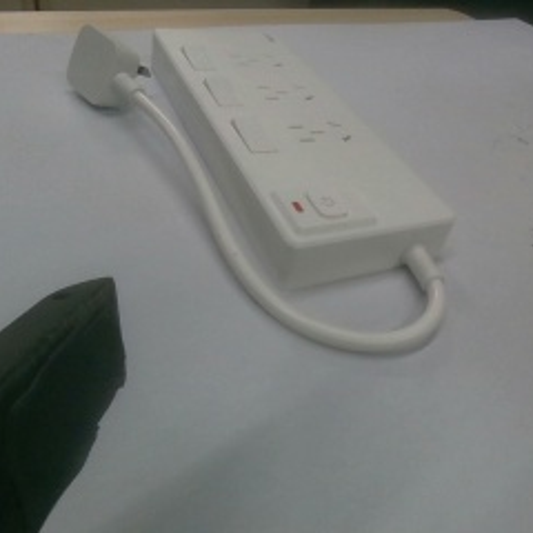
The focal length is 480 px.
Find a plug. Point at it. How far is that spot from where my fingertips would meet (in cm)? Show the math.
Where the fingertips would meet: at (330, 298), depth ~ 11.4 cm
Plug: at (101, 61), depth ~ 25.9 cm
Ahead = object depth - fingertip depth = 25.9 - 11.4 = 14.5 cm
Right of the fingertips ~ -11.1 cm
Down from the fingertips ~ -11.9 cm
Straight-line distance = sqrt(ahead**2 + right**2 + down**2) = sqrt(14.5**2 + (-11.1)**2 + (-11.9)**2) = 21.8 cm
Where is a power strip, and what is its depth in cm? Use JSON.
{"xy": [336, 207], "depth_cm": 20.1}
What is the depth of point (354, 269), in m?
0.208
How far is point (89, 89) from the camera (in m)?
0.265
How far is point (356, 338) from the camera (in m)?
0.180
